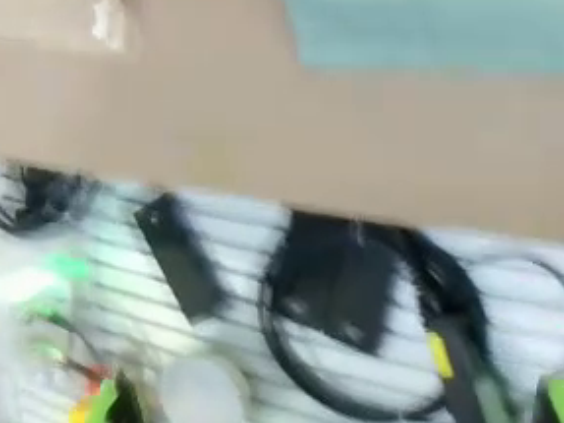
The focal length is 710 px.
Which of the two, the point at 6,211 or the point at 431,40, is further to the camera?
the point at 6,211

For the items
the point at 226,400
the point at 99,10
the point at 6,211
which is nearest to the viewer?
the point at 99,10

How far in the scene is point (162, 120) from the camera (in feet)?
1.908

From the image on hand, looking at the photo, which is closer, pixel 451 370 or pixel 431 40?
pixel 431 40

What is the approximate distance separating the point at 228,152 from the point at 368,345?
25.8cm

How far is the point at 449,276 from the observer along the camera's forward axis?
636mm

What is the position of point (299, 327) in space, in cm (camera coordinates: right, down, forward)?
(1.8, 12.1, 73.6)

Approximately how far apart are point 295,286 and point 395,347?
0.386ft

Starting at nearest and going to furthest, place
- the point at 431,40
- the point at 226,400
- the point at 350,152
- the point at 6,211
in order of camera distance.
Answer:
the point at 431,40
the point at 350,152
the point at 226,400
the point at 6,211

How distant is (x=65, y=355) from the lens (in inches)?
33.42

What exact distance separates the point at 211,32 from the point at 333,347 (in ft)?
1.152

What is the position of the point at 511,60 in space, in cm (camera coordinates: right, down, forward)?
(14.8, -9.8, 43.7)

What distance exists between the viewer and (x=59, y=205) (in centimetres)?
84.2

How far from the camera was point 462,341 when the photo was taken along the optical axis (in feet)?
2.022

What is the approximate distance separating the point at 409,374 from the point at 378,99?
1.051 ft

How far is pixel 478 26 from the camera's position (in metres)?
0.434

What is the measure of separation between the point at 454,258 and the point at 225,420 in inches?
12.42

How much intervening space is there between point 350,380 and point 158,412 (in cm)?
26.5

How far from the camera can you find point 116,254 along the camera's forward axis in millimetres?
840

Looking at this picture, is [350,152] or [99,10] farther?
[99,10]

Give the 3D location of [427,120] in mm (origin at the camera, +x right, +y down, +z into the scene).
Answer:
(99, -62, 478)

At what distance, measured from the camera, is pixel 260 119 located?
53.7 centimetres

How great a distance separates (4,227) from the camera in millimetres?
851
